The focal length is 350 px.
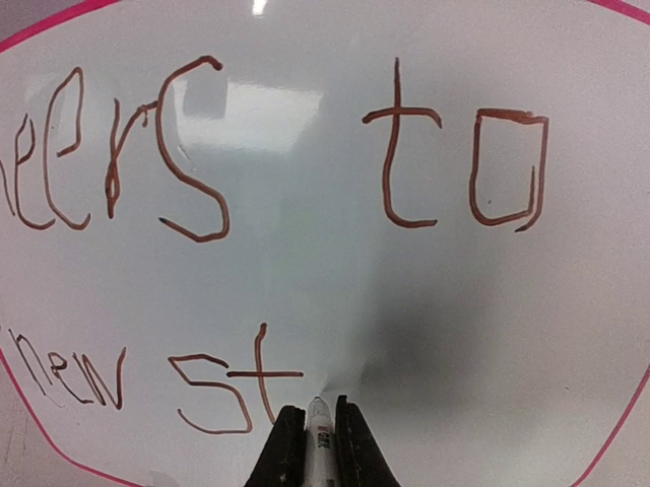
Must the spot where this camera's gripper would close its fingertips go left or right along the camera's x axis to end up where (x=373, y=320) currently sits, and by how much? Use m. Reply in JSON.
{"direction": "right", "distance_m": 0.019}

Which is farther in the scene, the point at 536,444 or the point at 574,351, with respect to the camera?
the point at 536,444

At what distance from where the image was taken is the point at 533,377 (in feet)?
0.451

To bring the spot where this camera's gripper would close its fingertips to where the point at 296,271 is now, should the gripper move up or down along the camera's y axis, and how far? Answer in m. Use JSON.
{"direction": "up", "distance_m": 0.041}

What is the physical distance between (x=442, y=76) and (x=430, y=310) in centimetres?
8.6

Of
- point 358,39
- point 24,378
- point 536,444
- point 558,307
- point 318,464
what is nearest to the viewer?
point 318,464

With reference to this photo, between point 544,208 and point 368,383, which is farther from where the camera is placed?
point 368,383

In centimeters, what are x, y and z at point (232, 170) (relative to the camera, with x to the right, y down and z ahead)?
(-3.0, -2.5, 11.7)

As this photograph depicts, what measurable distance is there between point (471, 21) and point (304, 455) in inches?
5.38

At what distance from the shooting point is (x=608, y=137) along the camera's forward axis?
100 millimetres

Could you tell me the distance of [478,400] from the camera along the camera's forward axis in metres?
0.143

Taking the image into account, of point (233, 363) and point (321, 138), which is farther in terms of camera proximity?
point (233, 363)

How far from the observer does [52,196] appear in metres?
0.126

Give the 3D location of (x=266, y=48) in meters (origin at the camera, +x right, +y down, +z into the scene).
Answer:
(-0.017, -0.064, 0.102)

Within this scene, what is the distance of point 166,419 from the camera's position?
0.545 ft

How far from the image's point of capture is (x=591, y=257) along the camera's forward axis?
11.6cm

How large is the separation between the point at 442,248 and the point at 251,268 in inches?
2.78

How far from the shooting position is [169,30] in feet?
0.332

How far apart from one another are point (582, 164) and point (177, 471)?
0.279 metres

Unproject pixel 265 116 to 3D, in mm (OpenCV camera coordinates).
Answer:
(-17, -42, 110)

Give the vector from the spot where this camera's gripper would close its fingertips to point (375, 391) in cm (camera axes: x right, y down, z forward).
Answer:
(2.3, 1.4, 5.1)

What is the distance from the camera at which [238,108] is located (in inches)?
4.33

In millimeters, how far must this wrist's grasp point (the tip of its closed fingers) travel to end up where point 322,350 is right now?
46

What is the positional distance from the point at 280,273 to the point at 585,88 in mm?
137

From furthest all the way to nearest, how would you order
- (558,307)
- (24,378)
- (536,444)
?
(24,378) → (536,444) → (558,307)

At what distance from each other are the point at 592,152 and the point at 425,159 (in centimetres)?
7.1

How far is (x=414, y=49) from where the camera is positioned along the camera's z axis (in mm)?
99
